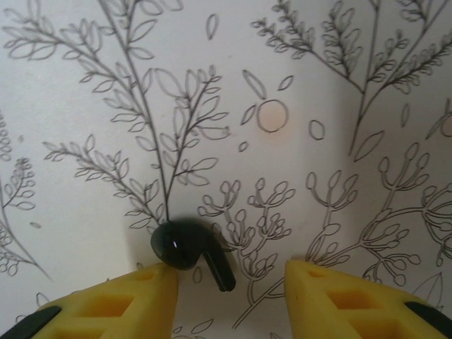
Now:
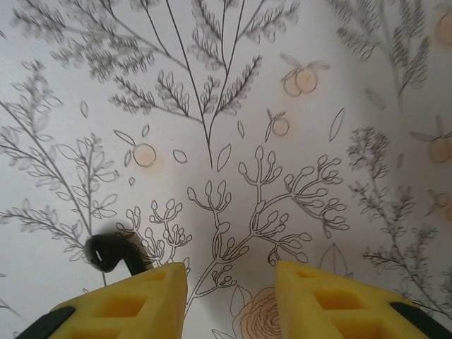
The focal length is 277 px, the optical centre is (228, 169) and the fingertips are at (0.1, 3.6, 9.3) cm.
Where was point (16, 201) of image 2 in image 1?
[78, 135]
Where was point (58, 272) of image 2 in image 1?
[111, 237]
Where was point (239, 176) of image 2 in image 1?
[376, 173]
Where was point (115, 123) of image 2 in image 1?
[248, 61]
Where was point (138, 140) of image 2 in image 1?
[272, 93]
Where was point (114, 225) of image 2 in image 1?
[200, 197]
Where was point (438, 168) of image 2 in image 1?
out of view
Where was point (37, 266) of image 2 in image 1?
[86, 225]
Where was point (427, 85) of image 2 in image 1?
out of view
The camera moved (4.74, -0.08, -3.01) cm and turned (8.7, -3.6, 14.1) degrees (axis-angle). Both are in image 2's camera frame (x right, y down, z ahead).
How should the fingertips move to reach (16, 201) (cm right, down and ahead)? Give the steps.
Match in image 1: (78, 135)
Lens distortion: small
Corrected for the turn = (78, 135) rotated by (-8.7, 3.6, -14.1) degrees = (101, 212)
Disparity in x = 101 - 16 = 85 px
Pixels from centre = 101 - 228 = -127 px
Depth = (focal length * move right - pixels from centre * move ahead) / disparity = (277 * 4.74 - (-127) * (-3.01)) / 85 = (1312.98 - 382.27) / 85 = 930.71 / 85 = 10.9 cm
Right of the camera ≈ -8.5 cm
Down from the camera ≈ 1.3 cm
Offset = (right, down, depth) - fingertips = (-8.5, 1.3, 10.9) - (0.1, 3.6, 9.3) = (-8.6, -2.3, 1.6) cm
Would closing now pinch that exact spot? no
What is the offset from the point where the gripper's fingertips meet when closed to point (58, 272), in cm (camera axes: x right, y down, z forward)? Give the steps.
Match in image 1: (111, 237)
Lens distortion: small
Corrected for the turn = (111, 237) rotated by (-8.7, 3.6, -14.1) degrees = (151, 307)
Disparity in x = 151 - 58 = 93 px
Pixels from centre = 151 - 228 = -77 px
Depth = (focal length * move right - pixels from centre * move ahead) / disparity = (277 * 4.74 - (-77) * (-3.01)) / 93 = (1312.98 - 231.77) / 93 = 1081.21 / 93 = 11.6 cm
Right of the camera = (x - centre x) * depth / focal length = (58 - 228) * 11.6 / 277 = -7.1 cm
Down from the camera = (y - centre y) * depth / focal length = (272 - 169) * 11.6 / 277 = 4.3 cm
Offset = (right, down, depth) - fingertips = (-7.1, 4.3, 11.6) - (0.1, 3.6, 9.3) = (-7.2, 0.7, 2.3) cm
Would closing now pinch that exact spot? no
